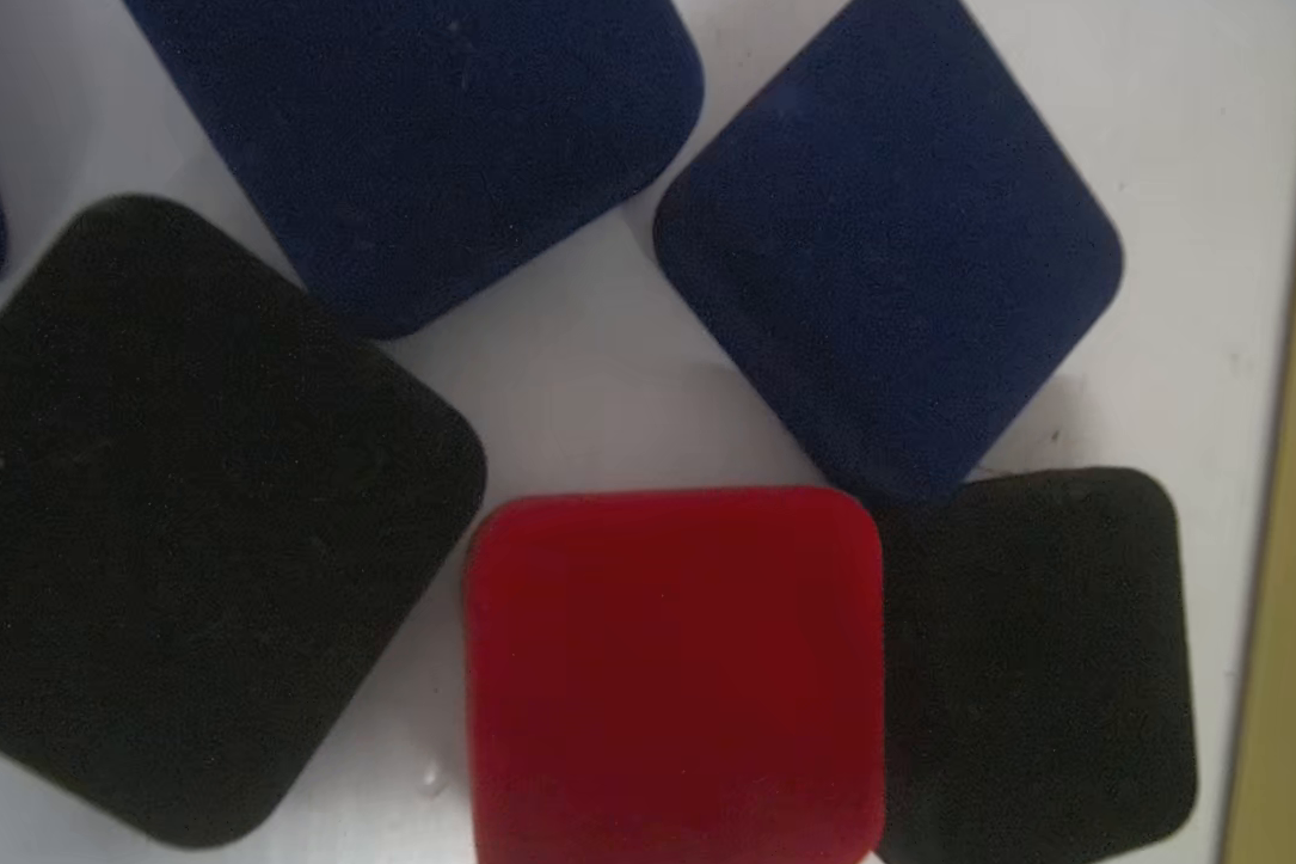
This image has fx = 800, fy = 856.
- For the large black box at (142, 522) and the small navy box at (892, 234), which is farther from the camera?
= small navy box
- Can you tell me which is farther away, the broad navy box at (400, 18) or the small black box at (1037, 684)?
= small black box
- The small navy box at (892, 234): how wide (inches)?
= 2.5
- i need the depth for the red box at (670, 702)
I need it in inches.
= 4.5
